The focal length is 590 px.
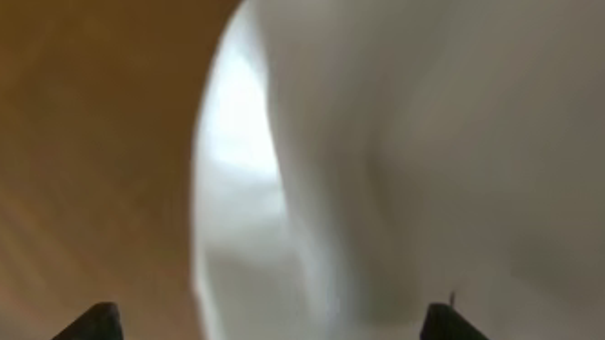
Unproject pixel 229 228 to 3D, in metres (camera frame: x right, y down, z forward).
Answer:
(-0.028, 0.022, 0.229)

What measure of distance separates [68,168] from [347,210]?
111 millimetres

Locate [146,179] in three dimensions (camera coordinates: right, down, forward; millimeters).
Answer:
(-61, 3, 226)

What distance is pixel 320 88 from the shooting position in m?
0.249

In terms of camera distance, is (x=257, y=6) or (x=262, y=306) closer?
(x=262, y=306)

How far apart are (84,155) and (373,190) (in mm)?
116

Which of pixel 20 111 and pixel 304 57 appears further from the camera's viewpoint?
pixel 304 57

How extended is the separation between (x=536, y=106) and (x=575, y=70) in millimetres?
27

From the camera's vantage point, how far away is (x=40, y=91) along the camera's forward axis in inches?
8.92

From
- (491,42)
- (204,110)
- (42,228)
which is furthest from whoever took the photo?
(491,42)

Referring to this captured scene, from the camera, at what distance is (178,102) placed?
0.773 feet

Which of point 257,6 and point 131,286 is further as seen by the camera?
point 257,6

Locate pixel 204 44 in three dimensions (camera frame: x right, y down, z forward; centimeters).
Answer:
(-4.2, -5.3, 24.4)

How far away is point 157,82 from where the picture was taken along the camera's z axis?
23.6 cm

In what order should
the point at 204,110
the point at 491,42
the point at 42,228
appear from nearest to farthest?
the point at 42,228 → the point at 204,110 → the point at 491,42

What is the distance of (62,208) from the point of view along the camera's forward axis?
0.712 ft

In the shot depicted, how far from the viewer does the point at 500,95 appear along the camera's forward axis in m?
0.267

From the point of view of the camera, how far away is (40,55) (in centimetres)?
23.0

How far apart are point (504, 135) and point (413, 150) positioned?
4.3cm

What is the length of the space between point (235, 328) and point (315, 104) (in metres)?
0.095

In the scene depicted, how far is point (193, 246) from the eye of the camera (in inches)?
8.77

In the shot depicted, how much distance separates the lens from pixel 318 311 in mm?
229

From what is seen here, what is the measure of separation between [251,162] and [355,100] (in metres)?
0.053
